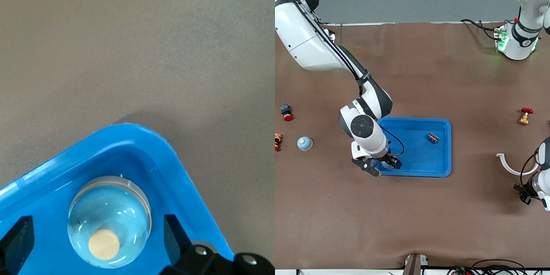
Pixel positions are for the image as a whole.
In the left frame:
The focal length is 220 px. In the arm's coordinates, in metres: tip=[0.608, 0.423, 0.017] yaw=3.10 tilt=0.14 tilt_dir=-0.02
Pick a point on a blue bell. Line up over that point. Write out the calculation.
Blue bell: pixel (110, 230)
Going straight down, the gripper lands at: (98, 218)
Gap right in the image ≈ 0.013 m
Gap up in the image ≈ 0.005 m (measured in the arm's xy plane; from this camera angle, the point appears below the landing spot)
Image right, in the arm's axes = (cos(yaw), sin(yaw)) = (cos(3.10), sin(3.10)) = (-0.999, 0.042)
Image up, in the arm's axes = (-sin(yaw), cos(yaw)) = (-0.042, -0.999)
Move = gap right × image right + gap up × image up = 0.013 × (-0.999, 0.042) + 0.005 × (-0.042, -0.999) = (-0.013, -0.004) m
Goal = tip + move = (0.608, 0.423) + (-0.013, -0.004) = (0.595, 0.419) m
Distance to move = √((-0.013)² + (-0.004)²) = 0.014 m
Lined up before the move (within 0.02 m)? 0.014 < 0.02, so yes
